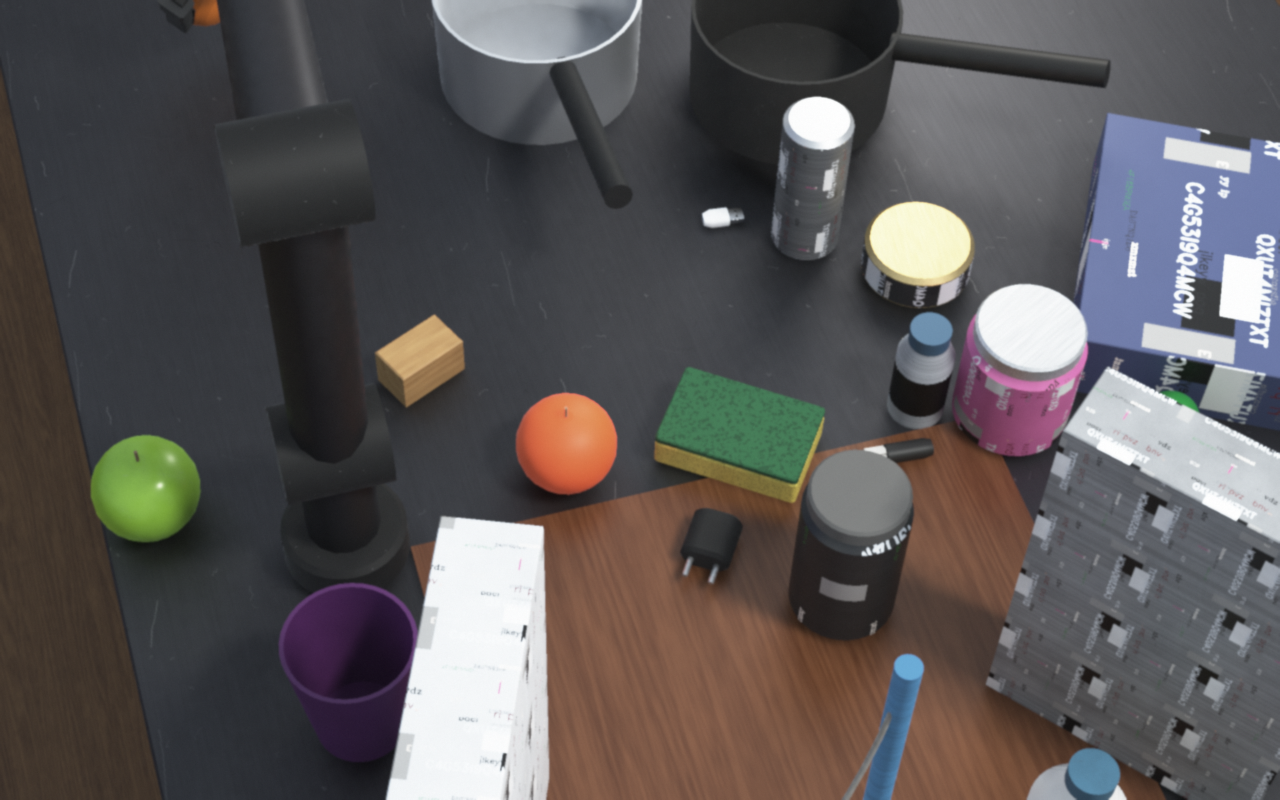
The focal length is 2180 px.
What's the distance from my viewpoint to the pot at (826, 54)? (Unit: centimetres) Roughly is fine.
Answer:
184
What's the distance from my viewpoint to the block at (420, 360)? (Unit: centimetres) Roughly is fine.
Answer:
160
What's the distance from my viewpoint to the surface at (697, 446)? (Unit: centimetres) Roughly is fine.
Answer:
156
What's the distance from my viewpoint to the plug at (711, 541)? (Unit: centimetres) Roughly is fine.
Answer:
153
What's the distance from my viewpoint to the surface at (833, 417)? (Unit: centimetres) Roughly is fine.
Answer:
162
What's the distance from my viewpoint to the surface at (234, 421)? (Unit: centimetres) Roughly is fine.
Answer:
161
